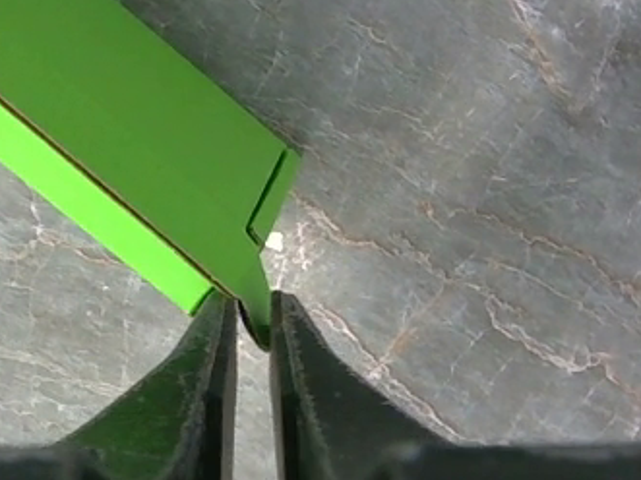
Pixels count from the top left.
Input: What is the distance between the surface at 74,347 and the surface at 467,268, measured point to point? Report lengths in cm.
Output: ~13.6 cm
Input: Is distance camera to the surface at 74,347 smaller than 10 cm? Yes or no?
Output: no
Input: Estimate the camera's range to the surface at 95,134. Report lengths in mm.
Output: ~147 mm
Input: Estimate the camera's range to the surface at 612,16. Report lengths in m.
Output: ~0.215 m
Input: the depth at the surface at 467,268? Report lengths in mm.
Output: ~242 mm
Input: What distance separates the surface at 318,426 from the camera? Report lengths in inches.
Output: ~3.3 in
